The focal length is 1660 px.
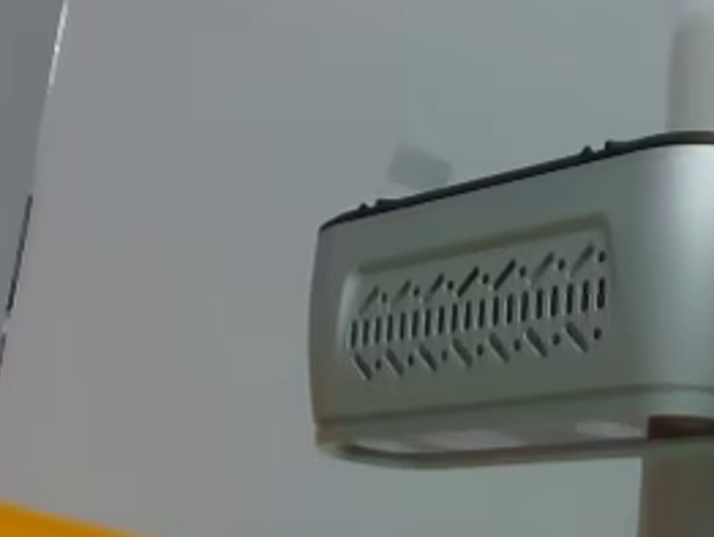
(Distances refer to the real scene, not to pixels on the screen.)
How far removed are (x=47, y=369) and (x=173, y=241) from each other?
95 mm

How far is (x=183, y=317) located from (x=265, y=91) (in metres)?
0.13

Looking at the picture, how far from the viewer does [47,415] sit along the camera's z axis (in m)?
0.88

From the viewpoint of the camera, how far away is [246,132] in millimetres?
877

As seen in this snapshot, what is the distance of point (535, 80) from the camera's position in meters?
0.87

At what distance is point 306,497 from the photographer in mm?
875

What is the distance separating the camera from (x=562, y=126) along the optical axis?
2.853ft

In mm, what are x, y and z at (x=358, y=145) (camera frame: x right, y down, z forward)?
(1, -64, 874)

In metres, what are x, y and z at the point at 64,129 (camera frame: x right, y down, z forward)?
(-0.154, -0.073, 0.881)

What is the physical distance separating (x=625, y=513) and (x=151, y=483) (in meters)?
0.25

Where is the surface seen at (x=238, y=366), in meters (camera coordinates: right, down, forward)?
(-0.063, 0.052, 0.877)

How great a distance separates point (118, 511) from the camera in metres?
0.88

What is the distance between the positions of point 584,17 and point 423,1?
0.275 ft

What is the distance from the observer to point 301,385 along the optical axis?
874 millimetres

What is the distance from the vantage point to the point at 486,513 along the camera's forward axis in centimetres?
87.1

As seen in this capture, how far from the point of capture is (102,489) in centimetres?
88.0
